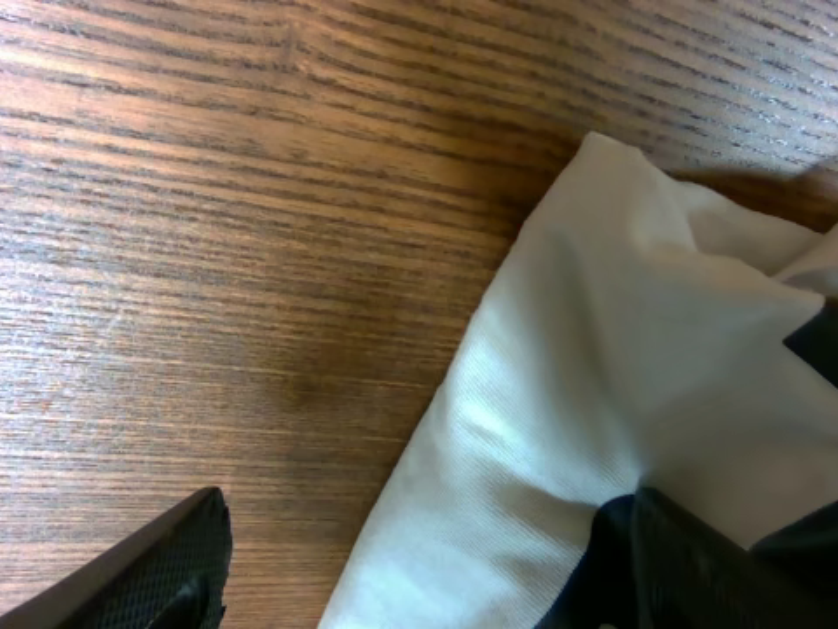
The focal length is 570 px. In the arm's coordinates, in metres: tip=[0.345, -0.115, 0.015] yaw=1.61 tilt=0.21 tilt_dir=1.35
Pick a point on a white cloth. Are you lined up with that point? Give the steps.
White cloth: at (625, 381)
Going straight down, the gripper lands at: (403, 410)
Gap right in the image: about 0.040 m
Gap up in the image: about 0.013 m
Image right, in the arm's axes = (cos(yaw), sin(yaw)) = (cos(1.61), sin(1.61)) = (-0.039, 0.999)
Image up, in the arm's axes = (-sin(yaw), cos(yaw)) = (-0.999, -0.039)
Move = gap right * image right + gap up * image up = 0.040 * (-0.039, 0.999) + 0.013 * (-0.999, -0.039) = (-0.015, 0.039) m
New position = tip + move = (0.345, -0.115) + (-0.015, 0.039) = (0.330, -0.076) m
Distance to move = sqrt((-0.015)^2 + 0.039^2) = 0.042 m
Lined up (within 0.02 m)? 0.042 >= 0.02, so no
